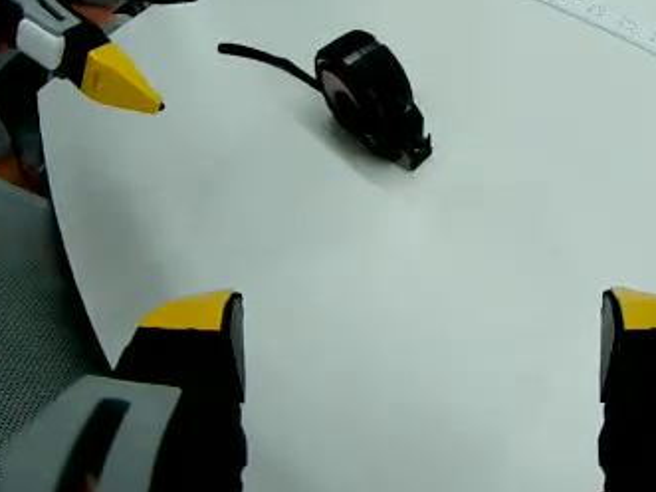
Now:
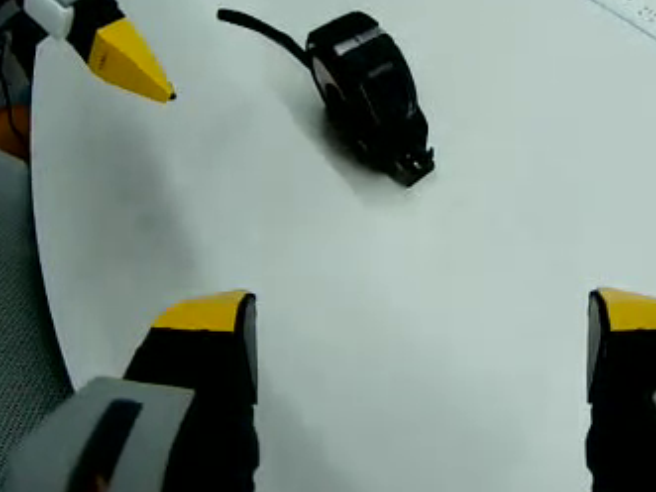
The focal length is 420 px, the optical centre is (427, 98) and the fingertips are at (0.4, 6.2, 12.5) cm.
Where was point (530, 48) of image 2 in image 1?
[498, 50]
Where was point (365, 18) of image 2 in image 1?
[364, 34]
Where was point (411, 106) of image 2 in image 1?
[408, 102]
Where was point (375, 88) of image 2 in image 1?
[380, 89]
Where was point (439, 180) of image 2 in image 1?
[439, 168]
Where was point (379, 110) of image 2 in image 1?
[384, 106]
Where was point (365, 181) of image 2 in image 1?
[375, 172]
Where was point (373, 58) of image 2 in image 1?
[376, 64]
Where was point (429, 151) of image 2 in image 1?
[426, 138]
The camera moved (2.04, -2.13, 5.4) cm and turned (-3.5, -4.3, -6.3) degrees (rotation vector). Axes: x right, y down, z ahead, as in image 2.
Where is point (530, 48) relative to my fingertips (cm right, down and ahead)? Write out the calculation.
Match in image 1: (498, 50)
Lens distortion: small
Corrected for the turn = (498, 50) rotated by (3.5, 4.3, 6.3) degrees = (538, 33)
Disparity in y = 33 − 48 = -15 px
Pixels from centre = 33 − 98 = -65 px
Depth = (focal length × move down − pixels from centre × move ahead) ÷ disparity = (420 × (-2.13) − (-65) × 5.4) ÷ (-15) = (-894.6 − (-351)) ÷ (-15) = -543.6 ÷ (-15) = 36.2 cm
Right of the camera ≈ 9.1 cm
Down from the camera ≈ -4.5 cm
Offset = (right, down, depth) − fingertips = (9.1, -4.5, 36.2) − (0.4, 6.2, 12.5) = (8.7, -10.7, 23.7) cm
Would the fingertips close on that exact spot? no
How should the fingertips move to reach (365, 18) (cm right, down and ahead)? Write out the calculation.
Match in image 1: (364, 34)
Lens distortion: small
Corrected for the turn = (364, 34) rotated by (3.5, 4.3, 6.3) degrees = (404, 3)
Disparity in x = 404 − 365 = 39 px
Pixels from centre = 404 − 427 = -23 px
Depth = (focal length × move right − pixels from centre × move ahead) ÷ disparity = (420 × 2.04 − (-23) × 5.4) ÷ 39 = (856.8 − (-124.2)) ÷ 39 = 981 ÷ 39 = 25.2 cm
Right of the camera = (x − centre x) × depth ÷ focal length = (365 − 427) × 25.2 ÷ 420 = -3.7 cm
Down from the camera = (y − centre y) × depth ÷ focal length = (18 − 98) × 25.2 ÷ 420 = -4.8 cm
Offset = (right, down, depth) − fingertips = (-3.7, -4.8, 25.2) − (0.4, 6.2, 12.5) = (-4.1, -11.0, 12.7) cm
Would the fingertips close on that exact spot? no
